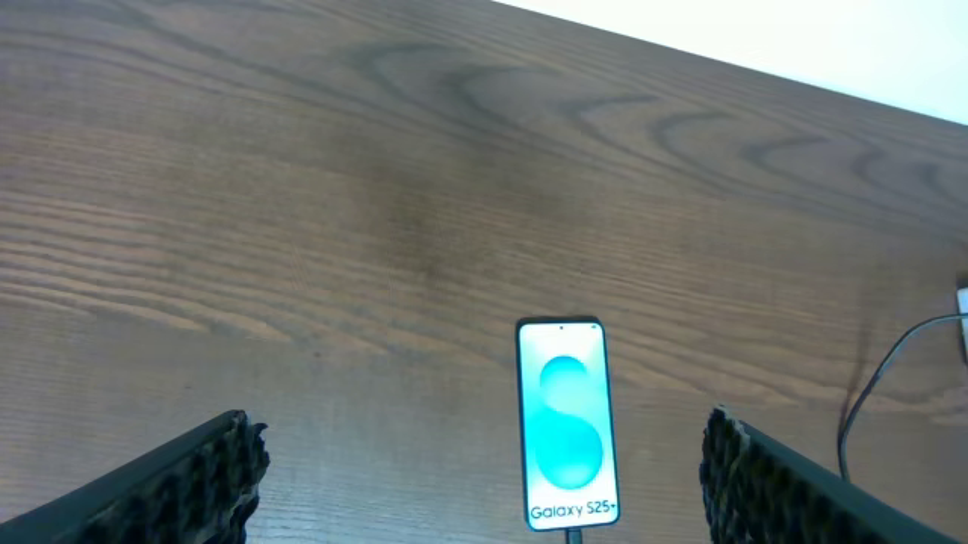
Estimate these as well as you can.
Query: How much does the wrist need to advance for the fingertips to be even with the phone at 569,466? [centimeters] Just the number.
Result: 20.5
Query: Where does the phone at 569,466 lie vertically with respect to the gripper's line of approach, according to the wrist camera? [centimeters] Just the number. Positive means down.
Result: +23.0
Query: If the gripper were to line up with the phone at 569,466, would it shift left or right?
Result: right
